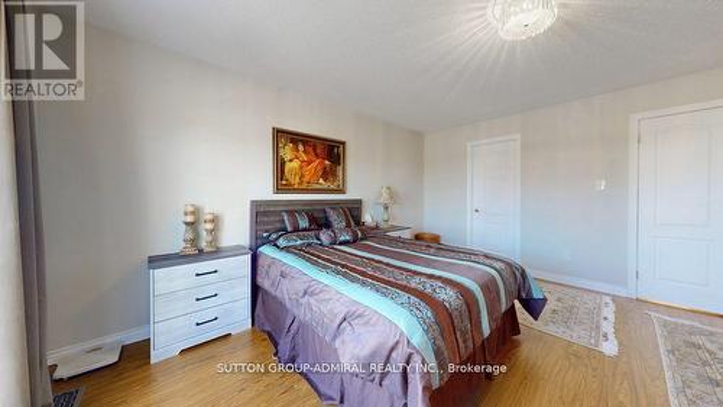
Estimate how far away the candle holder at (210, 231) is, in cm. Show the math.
Edges: (210, 211), (210, 252)
Actual size ~ 36.2 cm
Apparent size = 252 - 211 = 41 px
Focal length ~ 260 px
Depth = focal length * actual size / apparent size = 260 * 36.2 / 41 = 229.6 cm
